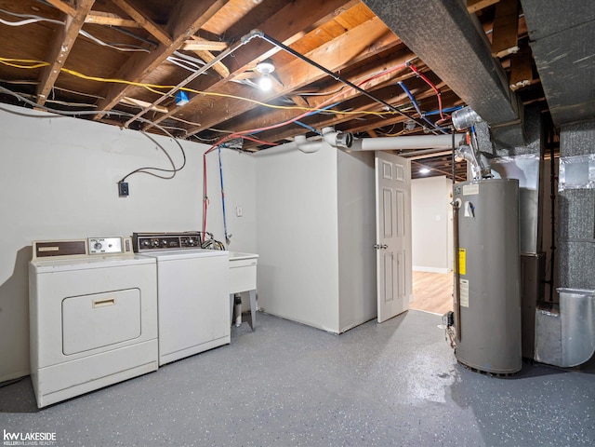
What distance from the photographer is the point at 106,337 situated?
83.8 inches

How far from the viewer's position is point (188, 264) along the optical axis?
258cm

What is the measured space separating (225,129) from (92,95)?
122cm

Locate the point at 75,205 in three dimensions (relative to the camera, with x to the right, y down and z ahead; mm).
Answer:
(-1883, -154, 2547)

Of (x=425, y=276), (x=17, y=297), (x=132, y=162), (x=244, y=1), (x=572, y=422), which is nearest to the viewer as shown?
(x=244, y=1)

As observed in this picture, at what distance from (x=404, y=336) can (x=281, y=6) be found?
2945 mm

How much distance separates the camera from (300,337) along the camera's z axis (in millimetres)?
3041

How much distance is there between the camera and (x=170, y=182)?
10.4 feet

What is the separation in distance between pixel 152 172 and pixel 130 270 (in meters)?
1.18

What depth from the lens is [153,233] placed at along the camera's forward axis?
2891mm

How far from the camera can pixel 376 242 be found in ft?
11.7

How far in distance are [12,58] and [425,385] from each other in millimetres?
3481

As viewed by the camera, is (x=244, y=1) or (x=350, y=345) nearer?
(x=244, y=1)

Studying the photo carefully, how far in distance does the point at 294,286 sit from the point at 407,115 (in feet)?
7.07

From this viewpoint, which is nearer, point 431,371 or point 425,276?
point 431,371

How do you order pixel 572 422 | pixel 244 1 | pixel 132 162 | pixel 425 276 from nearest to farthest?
pixel 244 1, pixel 572 422, pixel 132 162, pixel 425 276

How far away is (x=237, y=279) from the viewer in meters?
3.07

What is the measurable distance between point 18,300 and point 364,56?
9.81 ft

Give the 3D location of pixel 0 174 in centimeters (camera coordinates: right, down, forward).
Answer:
(-220, -36, 223)

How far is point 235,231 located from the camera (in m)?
3.75

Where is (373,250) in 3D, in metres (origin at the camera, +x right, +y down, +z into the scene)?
(0.92, 0.32, 3.64)

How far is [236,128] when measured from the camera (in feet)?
10.4

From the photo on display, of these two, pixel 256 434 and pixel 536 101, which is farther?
pixel 536 101
